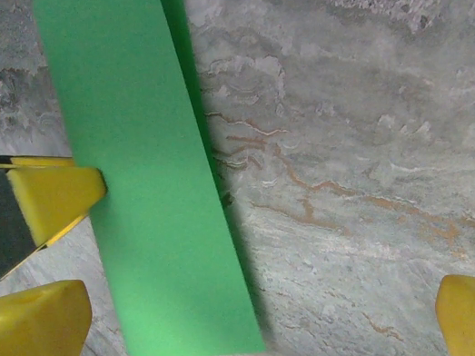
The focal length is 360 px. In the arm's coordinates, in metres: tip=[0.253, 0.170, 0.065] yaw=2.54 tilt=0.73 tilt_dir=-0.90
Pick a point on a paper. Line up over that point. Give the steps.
Paper: pixel (141, 170)
Going straight down, the gripper lands at: (354, 229)
Error right in the image ≈ -0.099 m
Error up in the image ≈ 0.013 m
Image right, in the arm's axes = (cos(yaw), sin(yaw)) = (cos(2.54), sin(2.54)) = (-0.824, 0.566)
Image up, in the arm's axes = (-sin(yaw), cos(yaw)) = (-0.566, -0.824)
Move = error right × image right + error up × image up = -0.099 × (-0.824, 0.566) + 0.013 × (-0.566, -0.824) = (0.074, -0.067) m
Goal = tip + move = (0.253, 0.170) + (0.074, -0.067) = (0.327, 0.103) m
Distance to move = √(0.074² + (-0.067)²) = 0.100 m
Lined up before the move (within 0.02 m)? 0.100 ≥ 0.02, so no
